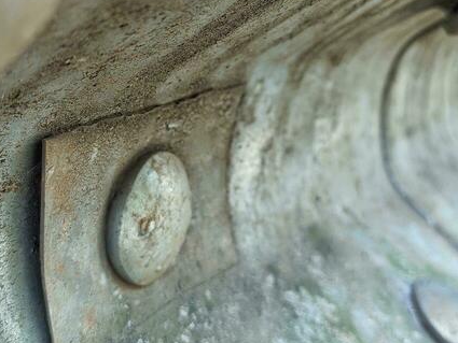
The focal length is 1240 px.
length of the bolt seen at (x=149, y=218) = 3.1 cm
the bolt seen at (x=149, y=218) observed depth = 27.9 cm
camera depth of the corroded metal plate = 26.8 cm
